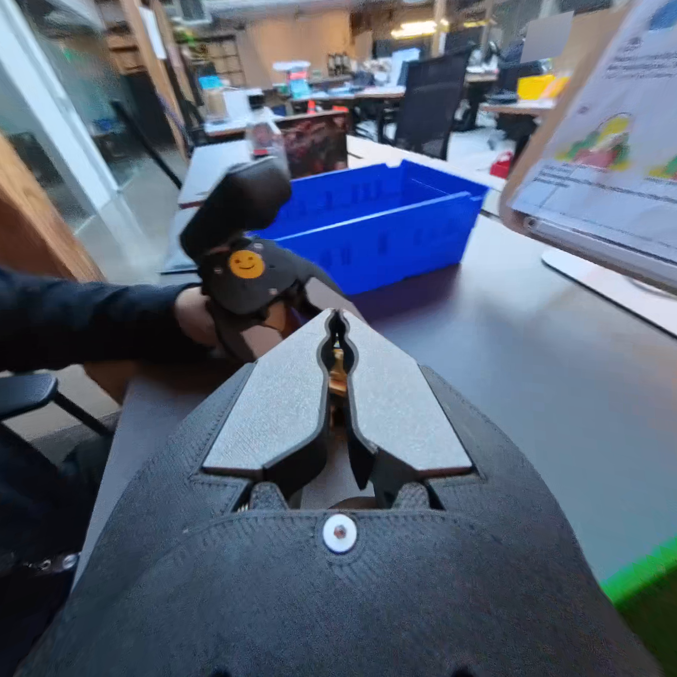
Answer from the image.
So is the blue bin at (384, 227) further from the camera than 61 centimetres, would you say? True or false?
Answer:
false
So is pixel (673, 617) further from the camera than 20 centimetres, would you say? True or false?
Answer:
false
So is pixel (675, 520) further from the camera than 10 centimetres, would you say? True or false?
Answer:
true
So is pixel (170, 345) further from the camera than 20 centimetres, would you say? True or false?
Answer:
true
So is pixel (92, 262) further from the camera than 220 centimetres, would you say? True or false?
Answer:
false
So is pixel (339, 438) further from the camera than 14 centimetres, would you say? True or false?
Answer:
true
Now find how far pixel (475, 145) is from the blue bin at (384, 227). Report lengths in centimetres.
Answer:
around 500.5 centimetres
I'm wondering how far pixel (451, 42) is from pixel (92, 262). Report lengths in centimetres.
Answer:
around 629.8 centimetres
